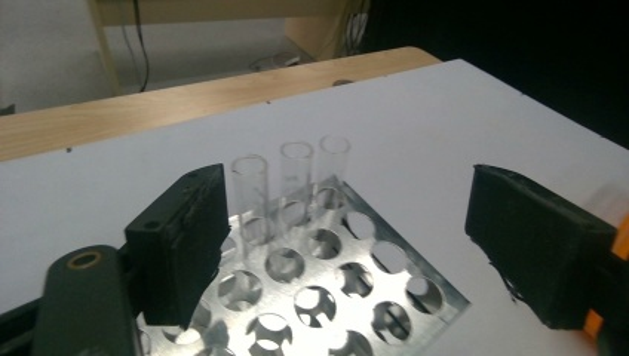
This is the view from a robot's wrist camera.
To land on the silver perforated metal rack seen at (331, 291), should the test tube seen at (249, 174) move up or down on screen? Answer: down
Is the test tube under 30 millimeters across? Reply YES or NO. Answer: YES
